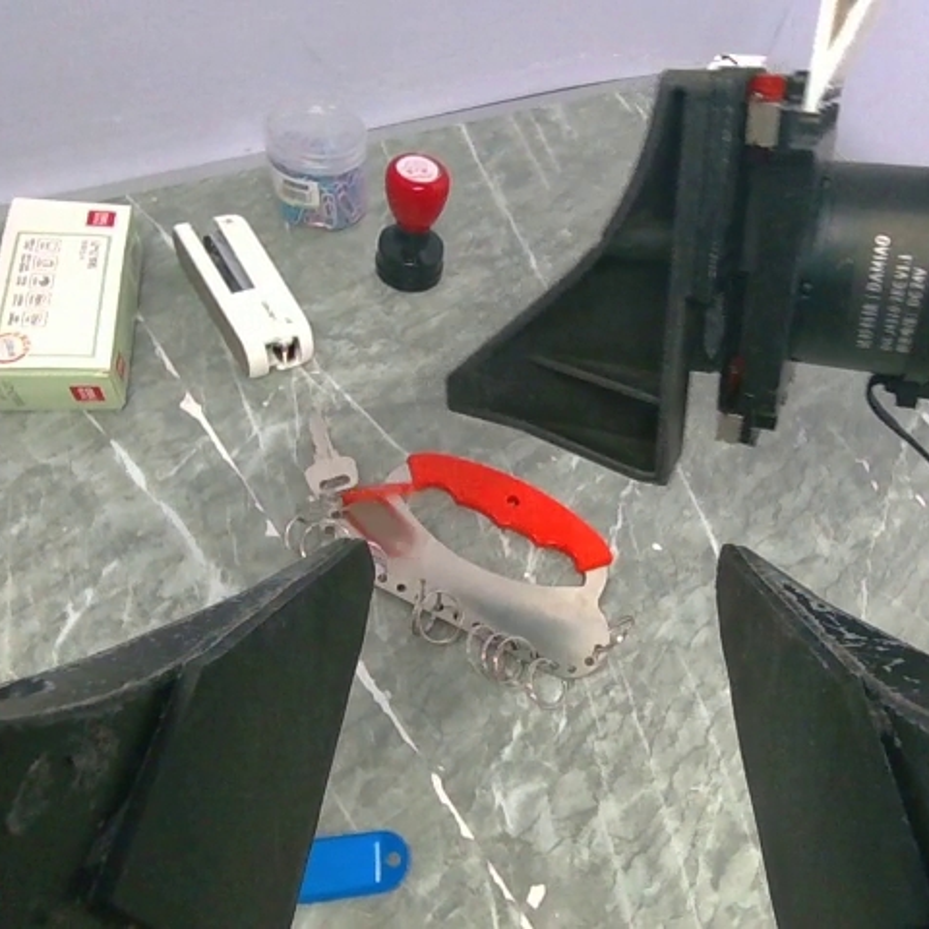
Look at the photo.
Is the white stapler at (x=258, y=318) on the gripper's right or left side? left
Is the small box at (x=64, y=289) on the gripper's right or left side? left
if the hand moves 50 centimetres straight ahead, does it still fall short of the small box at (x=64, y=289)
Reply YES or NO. NO
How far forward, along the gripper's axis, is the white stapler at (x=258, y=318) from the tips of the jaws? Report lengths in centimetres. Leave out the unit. 22.9
